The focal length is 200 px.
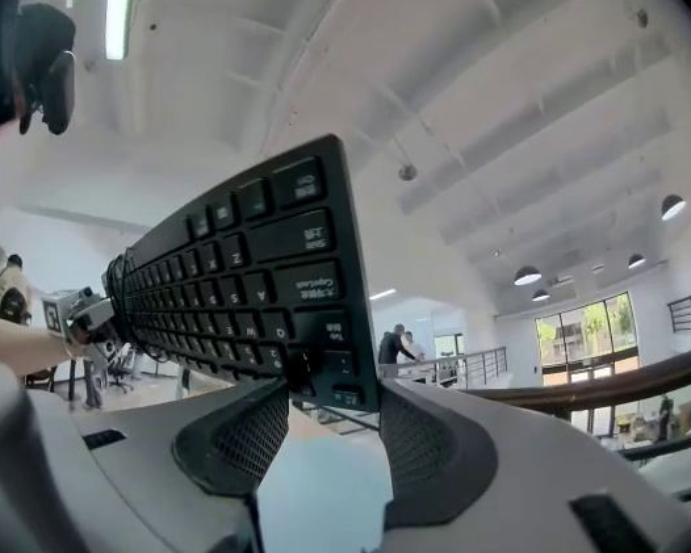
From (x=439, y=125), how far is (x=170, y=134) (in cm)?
334.1

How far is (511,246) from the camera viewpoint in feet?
13.243

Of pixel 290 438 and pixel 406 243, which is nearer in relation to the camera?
pixel 290 438

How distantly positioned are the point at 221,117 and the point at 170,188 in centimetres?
100.7

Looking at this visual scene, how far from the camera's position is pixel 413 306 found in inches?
228.24

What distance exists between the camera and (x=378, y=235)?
10.404 ft

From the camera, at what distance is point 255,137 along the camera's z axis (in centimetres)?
198.7

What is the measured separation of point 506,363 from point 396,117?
748.1 centimetres

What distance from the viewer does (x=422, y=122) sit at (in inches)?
68.89

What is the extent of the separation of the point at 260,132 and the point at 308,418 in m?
2.879

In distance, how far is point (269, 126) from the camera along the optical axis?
1887 mm

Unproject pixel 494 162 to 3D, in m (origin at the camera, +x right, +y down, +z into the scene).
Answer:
(2.315, -1.764, 2.449)

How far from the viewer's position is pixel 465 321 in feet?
14.848

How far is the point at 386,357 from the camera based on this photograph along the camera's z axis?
2.860 m

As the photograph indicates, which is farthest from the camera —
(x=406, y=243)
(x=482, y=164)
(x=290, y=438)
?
(x=406, y=243)

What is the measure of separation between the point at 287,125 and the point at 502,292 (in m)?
7.365

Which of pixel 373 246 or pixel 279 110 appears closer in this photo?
pixel 279 110

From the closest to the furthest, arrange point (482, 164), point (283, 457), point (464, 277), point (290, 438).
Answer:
point (283, 457) < point (290, 438) < point (482, 164) < point (464, 277)

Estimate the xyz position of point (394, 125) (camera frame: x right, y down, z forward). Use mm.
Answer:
(609, -1810, 2038)

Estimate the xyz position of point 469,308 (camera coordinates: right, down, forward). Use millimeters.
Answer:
(3236, 800, 4705)

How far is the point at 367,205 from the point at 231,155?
2.112 m

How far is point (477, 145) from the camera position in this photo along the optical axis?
7.575 feet

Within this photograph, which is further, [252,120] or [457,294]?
[457,294]
